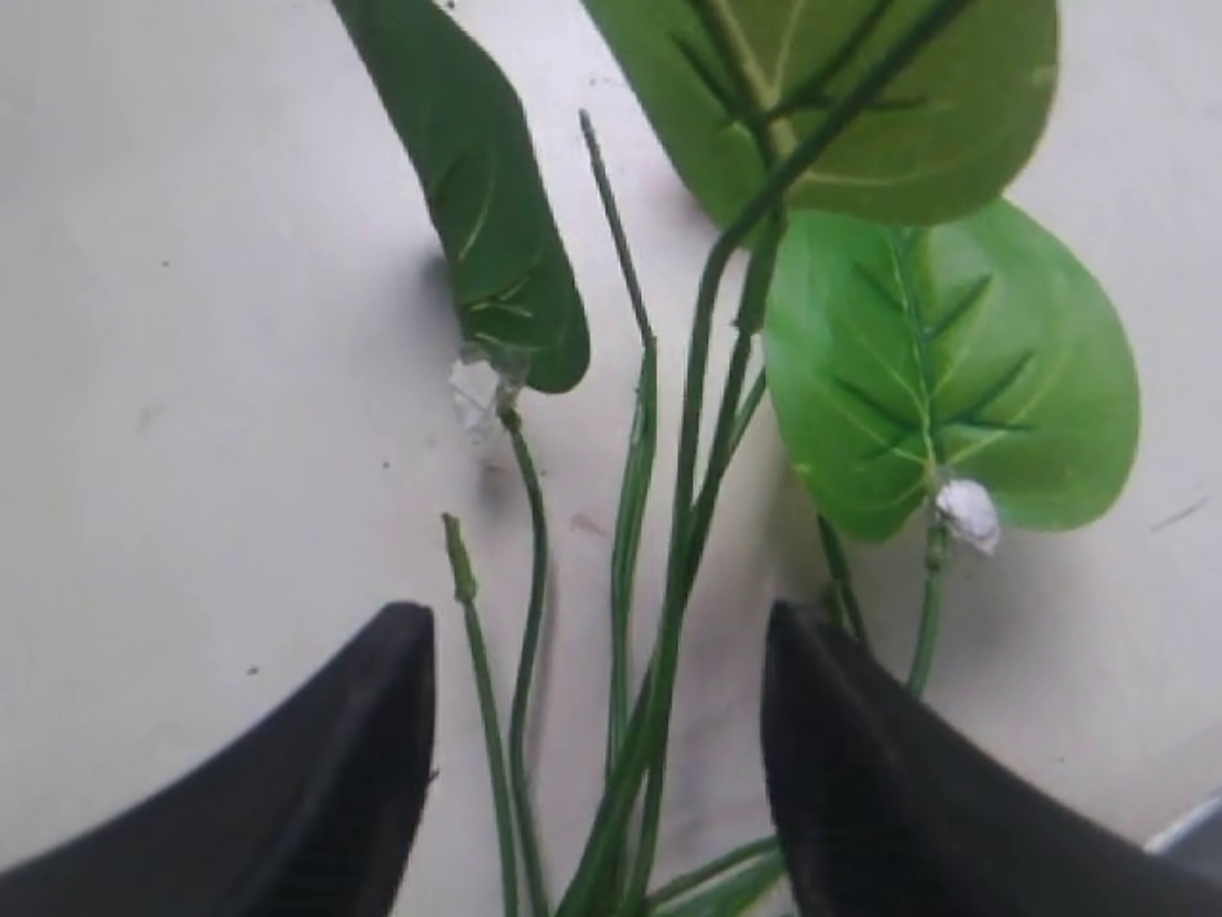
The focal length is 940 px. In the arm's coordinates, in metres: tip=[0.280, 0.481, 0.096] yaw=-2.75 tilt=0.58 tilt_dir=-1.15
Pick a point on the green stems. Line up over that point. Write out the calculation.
Green stems: pixel (659, 629)
Where the gripper would land: (604, 650)
Offset right in the picture: about 0.013 m
Offset up in the picture: about 0.005 m
Picture right, in the arm's axes = (cos(yaw), sin(yaw)) = (cos(-2.75), sin(-2.75)) = (-0.924, -0.382)
Picture up, in the arm's axes = (-sin(yaw), cos(yaw)) = (0.382, -0.924)
Move = offset right * picture right + offset up * picture up = 0.013 * (-0.924, -0.382) + 0.005 * (0.382, -0.924) = (-0.010, -0.010) m
Goal = tip + move = (0.280, 0.481) + (-0.010, -0.010) = (0.270, 0.471) m
Distance to move = sqrt((-0.010)^2 + (-0.010)^2) = 0.014 m
Lined up before the move (within 0.02 m)? 0.014 < 0.02, so yes
